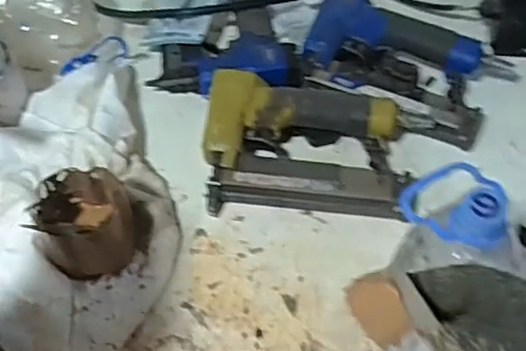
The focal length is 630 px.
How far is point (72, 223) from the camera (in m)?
0.475
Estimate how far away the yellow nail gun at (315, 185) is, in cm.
57.3
